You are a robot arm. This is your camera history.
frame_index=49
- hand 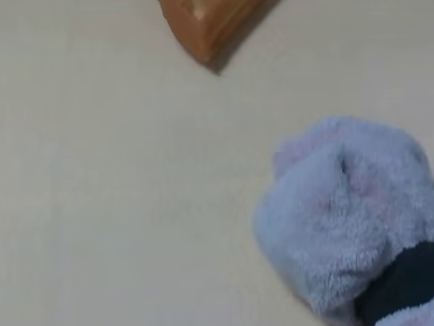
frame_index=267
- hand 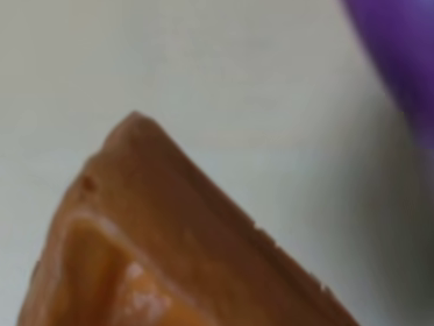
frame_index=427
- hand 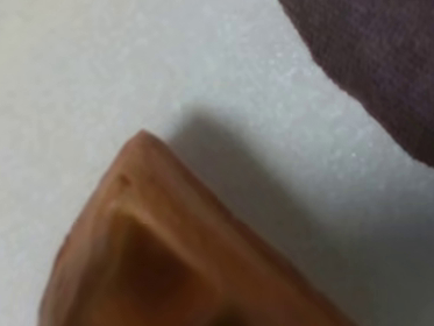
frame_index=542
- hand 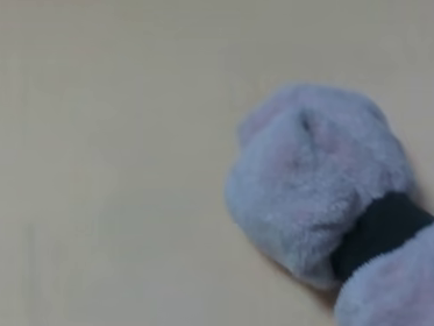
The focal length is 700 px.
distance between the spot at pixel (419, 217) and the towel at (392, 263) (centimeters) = 3.5
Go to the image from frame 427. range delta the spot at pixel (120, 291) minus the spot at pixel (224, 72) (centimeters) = -3.0
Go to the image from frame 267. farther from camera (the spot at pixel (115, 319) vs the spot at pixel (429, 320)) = spot at pixel (429, 320)
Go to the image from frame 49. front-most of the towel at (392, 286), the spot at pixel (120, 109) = towel at (392, 286)
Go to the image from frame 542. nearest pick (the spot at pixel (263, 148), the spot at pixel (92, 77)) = spot at pixel (263, 148)
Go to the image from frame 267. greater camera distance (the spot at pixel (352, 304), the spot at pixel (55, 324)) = spot at pixel (352, 304)
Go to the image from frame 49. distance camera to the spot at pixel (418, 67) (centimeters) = 46.7
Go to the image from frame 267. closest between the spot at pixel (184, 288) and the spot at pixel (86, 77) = spot at pixel (184, 288)
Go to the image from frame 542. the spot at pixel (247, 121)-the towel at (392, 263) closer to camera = towel at (392, 263)
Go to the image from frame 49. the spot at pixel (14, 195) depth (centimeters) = 44.2
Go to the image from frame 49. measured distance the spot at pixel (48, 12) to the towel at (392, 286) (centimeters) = 32.5
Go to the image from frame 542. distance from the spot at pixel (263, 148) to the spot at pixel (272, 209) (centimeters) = 3.0
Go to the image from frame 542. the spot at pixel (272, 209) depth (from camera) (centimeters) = 33.8
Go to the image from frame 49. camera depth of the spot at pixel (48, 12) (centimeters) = 51.8
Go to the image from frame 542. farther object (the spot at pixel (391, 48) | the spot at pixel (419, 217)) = spot at pixel (391, 48)
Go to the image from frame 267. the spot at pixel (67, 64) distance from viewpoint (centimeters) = 25.0
